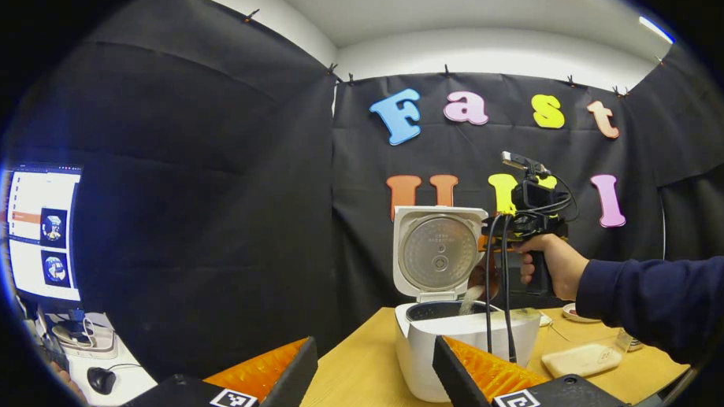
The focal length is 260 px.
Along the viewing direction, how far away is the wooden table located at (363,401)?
Approximately 30.8 cm.

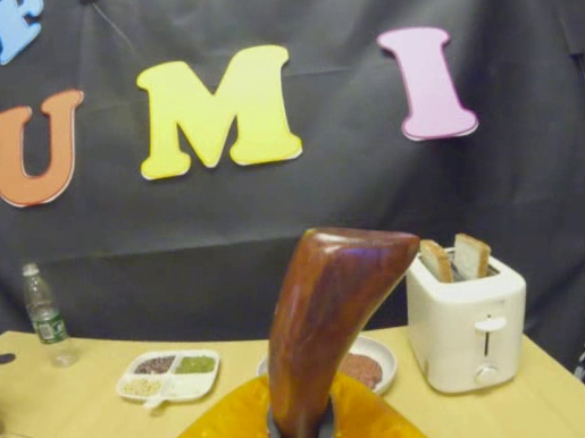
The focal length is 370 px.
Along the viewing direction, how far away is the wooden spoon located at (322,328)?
Approximately 8.4 cm.

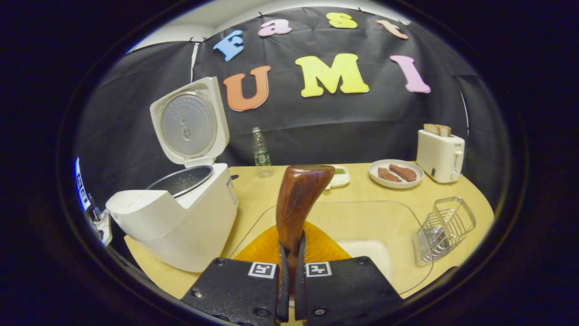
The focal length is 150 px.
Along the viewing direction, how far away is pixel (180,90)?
Approximately 23.1 cm.

